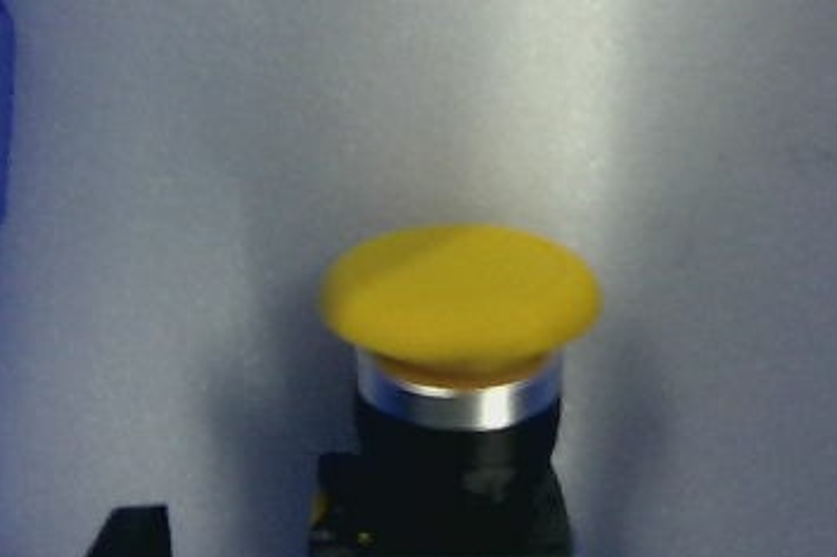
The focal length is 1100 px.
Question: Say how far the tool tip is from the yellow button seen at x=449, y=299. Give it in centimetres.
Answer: 3.6 cm

